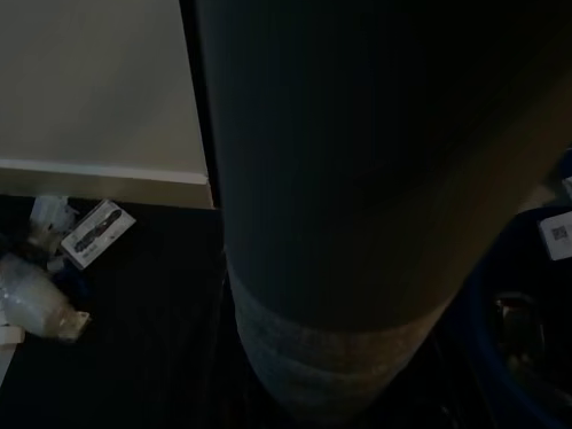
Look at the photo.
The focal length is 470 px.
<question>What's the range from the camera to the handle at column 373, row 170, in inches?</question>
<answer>1.6 inches.</answer>
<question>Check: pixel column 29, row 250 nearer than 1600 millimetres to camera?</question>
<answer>Yes.</answer>
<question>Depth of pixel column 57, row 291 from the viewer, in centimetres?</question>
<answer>72.4 centimetres.</answer>
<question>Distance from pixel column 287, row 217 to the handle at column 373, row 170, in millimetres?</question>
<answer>11 millimetres.</answer>
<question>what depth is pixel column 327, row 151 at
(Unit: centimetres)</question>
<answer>4.0 centimetres.</answer>
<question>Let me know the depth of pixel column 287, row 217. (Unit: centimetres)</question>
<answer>4.7 centimetres.</answer>
